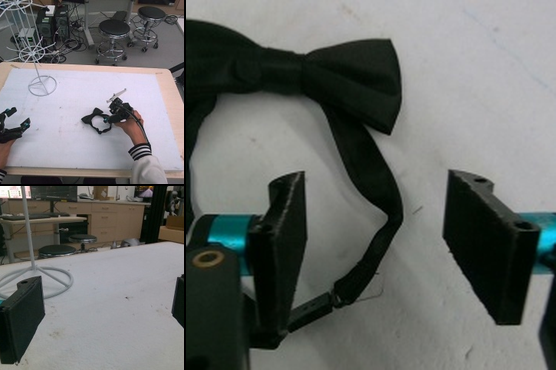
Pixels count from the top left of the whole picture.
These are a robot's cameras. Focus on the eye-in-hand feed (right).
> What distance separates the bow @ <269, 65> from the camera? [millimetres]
About 124 millimetres.
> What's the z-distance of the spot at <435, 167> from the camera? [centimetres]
About 13.4 centimetres from the camera.
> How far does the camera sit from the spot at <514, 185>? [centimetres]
Close to 13.4 centimetres.
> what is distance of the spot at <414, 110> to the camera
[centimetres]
It's roughly 13.9 centimetres from the lens.
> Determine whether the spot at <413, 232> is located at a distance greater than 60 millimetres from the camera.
yes
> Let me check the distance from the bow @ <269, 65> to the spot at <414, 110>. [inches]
Just about 2.4 inches.
